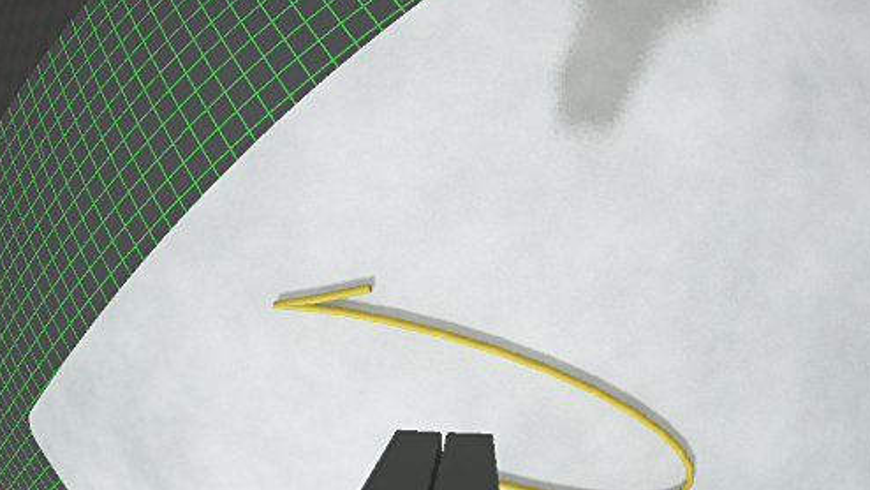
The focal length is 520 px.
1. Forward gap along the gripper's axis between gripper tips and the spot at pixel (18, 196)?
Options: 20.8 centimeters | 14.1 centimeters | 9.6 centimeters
9.6 centimeters
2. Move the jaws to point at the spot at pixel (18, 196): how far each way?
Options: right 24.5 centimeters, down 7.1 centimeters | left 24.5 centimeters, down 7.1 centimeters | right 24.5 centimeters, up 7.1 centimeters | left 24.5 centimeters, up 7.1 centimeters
left 24.5 centimeters, up 7.1 centimeters
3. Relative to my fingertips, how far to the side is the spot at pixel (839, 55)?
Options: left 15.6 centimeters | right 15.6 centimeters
right 15.6 centimeters
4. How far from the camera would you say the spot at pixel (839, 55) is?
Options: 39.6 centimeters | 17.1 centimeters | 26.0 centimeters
17.1 centimeters
